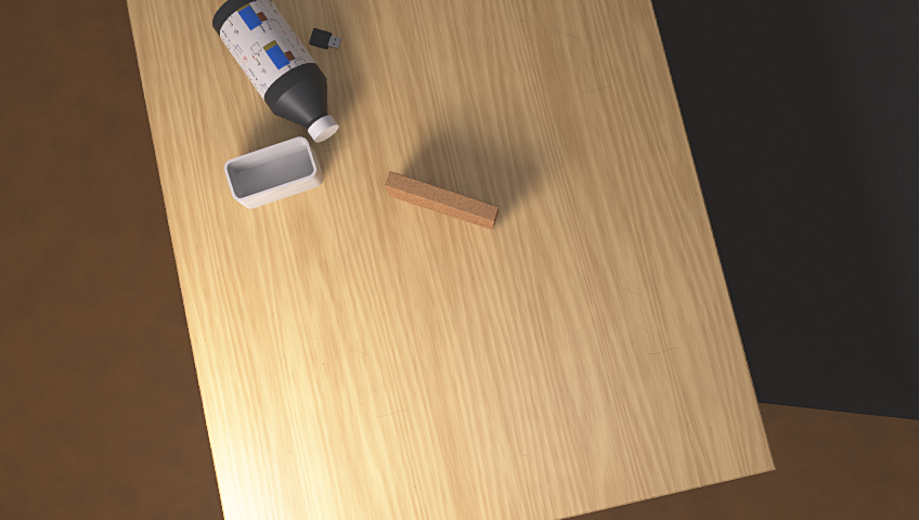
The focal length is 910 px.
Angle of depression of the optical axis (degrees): 83
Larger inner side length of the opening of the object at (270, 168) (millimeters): 86
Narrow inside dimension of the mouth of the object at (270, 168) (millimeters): 40
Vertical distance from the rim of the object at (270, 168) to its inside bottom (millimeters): 43
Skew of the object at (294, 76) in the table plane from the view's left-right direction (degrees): 55
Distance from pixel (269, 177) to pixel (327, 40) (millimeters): 164
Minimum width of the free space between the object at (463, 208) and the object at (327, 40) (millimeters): 162
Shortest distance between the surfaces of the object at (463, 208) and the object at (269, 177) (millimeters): 74
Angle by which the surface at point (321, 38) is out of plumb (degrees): 89
